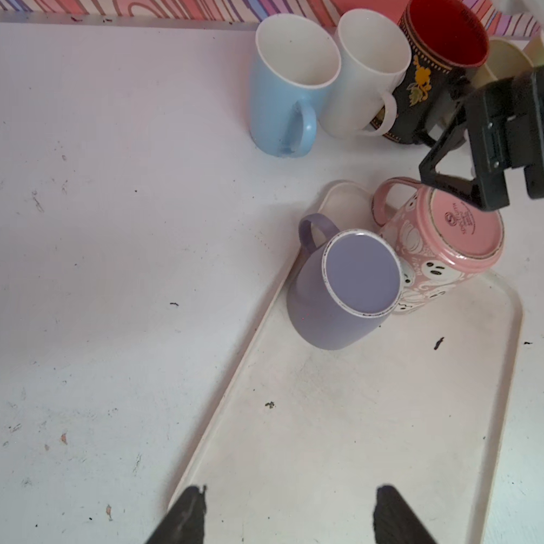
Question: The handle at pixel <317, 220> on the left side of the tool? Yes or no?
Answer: No

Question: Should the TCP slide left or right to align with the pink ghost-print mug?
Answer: Going by the photo, right.

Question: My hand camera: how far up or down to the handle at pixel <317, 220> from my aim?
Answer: Looks like 0.2 cm up.

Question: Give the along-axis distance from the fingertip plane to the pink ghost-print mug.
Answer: The pink ghost-print mug is 21.7 cm ahead.

